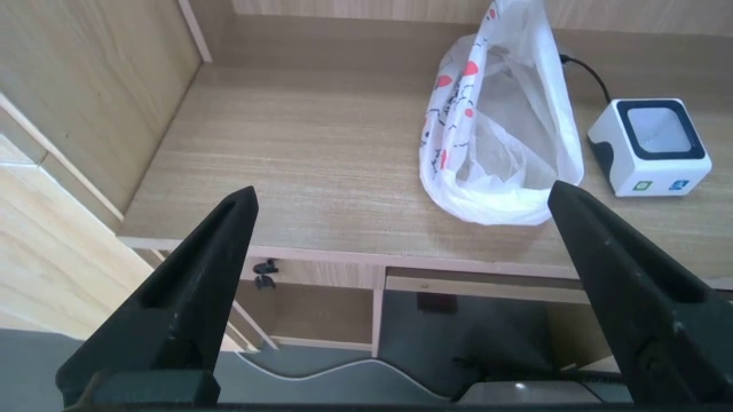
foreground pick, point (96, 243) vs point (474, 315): Point (96, 243)
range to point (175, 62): 54.4 cm
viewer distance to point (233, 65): 60.9 cm
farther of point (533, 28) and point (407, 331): Point (407, 331)
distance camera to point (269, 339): 97.2 cm
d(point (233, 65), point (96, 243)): 32.9 cm
